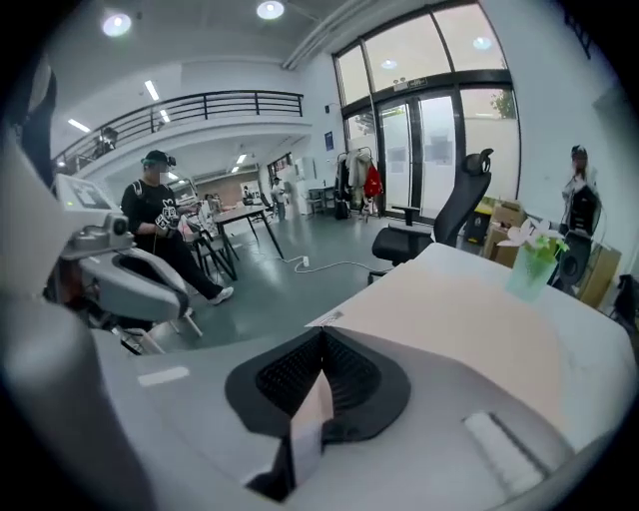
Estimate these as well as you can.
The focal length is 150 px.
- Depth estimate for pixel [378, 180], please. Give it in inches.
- 101.6 in
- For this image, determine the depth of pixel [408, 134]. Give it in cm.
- 205.8 cm
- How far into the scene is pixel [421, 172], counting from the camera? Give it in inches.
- 86.9 in
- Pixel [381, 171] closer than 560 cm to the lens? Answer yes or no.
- Yes
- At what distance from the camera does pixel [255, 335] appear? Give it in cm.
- 98.2 cm
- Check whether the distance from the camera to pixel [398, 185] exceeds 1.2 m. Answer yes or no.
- Yes
